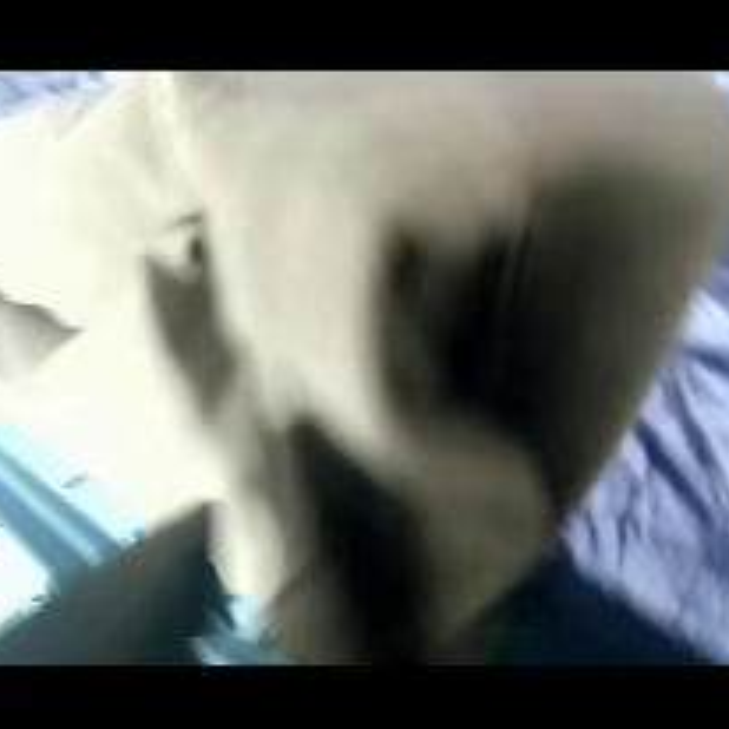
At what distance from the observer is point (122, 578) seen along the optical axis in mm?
140

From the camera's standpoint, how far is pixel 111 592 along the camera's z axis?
0.440 feet

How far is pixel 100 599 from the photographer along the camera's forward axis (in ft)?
0.429

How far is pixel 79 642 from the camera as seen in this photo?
124mm

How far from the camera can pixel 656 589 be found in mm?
159
